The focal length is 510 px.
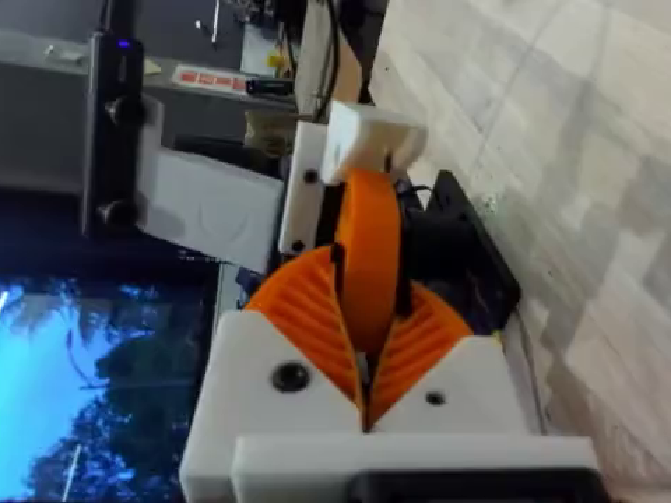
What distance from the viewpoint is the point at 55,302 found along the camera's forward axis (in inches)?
142.46

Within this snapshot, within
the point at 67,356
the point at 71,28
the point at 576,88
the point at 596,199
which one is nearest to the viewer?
the point at 596,199

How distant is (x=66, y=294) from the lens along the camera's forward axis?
143.93 inches

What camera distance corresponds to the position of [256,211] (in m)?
0.300

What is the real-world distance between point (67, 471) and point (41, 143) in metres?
1.963

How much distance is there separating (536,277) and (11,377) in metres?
3.758

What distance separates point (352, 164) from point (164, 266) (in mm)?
3402

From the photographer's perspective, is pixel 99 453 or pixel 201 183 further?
pixel 99 453

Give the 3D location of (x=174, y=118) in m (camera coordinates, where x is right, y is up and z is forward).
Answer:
(-0.971, 0.806, 3.116)

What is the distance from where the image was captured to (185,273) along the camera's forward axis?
3.478 metres

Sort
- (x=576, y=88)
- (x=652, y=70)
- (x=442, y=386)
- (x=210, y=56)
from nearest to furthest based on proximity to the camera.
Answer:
(x=442, y=386) → (x=652, y=70) → (x=576, y=88) → (x=210, y=56)

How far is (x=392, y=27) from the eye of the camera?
2.675 feet

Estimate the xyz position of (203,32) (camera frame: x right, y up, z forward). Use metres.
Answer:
(-1.609, 2.677, 6.282)

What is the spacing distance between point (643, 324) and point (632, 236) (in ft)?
0.166

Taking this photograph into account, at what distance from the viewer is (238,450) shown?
11.3 centimetres

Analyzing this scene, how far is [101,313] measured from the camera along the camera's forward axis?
3.664 m

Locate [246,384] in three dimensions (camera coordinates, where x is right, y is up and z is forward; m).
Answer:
(-0.024, -0.037, 0.142)

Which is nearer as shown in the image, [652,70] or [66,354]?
[652,70]

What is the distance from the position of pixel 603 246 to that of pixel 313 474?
0.891 feet

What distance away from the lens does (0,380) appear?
3299 mm

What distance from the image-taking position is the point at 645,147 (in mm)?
285

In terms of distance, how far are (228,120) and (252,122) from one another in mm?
1804
